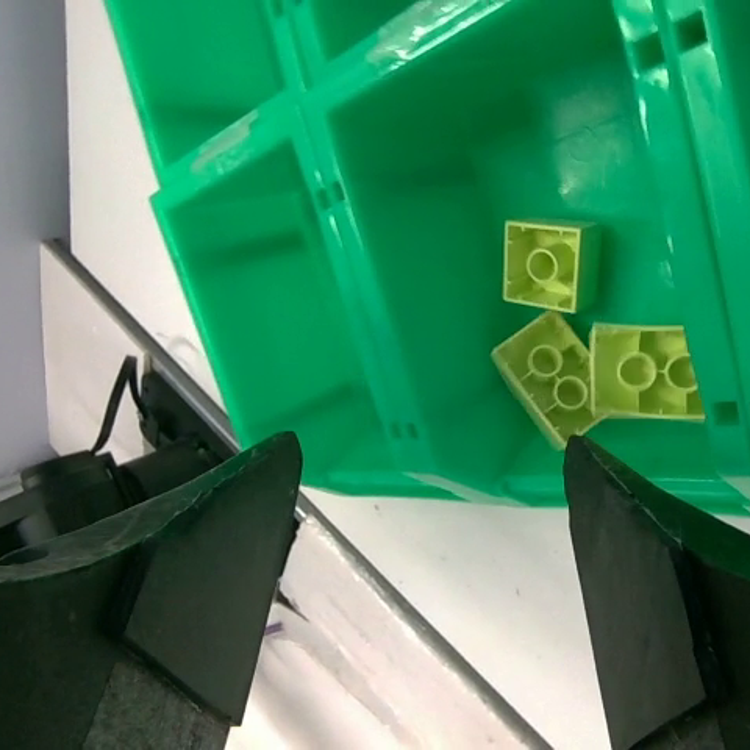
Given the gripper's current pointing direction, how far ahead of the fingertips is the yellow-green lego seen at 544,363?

0.079 m

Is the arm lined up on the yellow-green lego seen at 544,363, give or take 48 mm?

nope

